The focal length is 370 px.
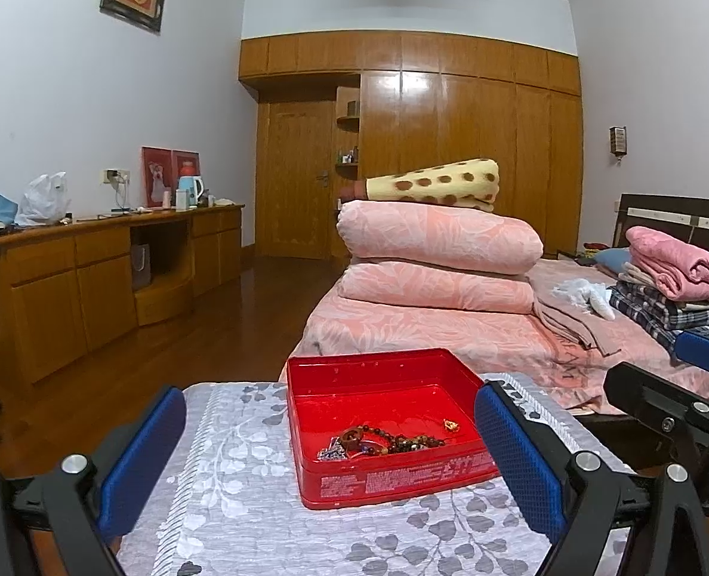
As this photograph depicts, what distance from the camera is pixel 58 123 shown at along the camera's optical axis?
137.0cm

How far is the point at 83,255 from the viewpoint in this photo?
1.308 metres

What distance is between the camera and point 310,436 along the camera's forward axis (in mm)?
438

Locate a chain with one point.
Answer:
(378, 442)

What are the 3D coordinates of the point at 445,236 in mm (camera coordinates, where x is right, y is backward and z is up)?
(271, -1061, 151)

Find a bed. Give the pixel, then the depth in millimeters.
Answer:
[450, 335], 968 millimeters

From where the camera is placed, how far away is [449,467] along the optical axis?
33.6 centimetres

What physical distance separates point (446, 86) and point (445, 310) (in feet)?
9.497

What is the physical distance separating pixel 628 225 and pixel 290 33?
3.661 metres

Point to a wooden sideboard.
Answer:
(104, 269)

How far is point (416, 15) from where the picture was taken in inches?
116.72

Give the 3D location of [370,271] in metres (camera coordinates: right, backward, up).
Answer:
(0.049, -1.138, 0.052)

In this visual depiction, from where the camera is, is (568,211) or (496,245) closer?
(496,245)

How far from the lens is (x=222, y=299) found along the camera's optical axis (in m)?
2.477

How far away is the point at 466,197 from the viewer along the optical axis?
3.651 feet

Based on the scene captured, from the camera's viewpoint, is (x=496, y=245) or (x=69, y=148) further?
(x=69, y=148)

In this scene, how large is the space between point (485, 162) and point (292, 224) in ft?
10.536

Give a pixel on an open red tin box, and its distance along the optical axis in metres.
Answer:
[393, 490], 0.327 metres

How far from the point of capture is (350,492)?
31.5 centimetres

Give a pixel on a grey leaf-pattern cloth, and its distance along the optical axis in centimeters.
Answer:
[307, 556], 25.8 centimeters

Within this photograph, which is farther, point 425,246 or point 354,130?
point 354,130

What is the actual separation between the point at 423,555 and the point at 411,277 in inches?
35.03
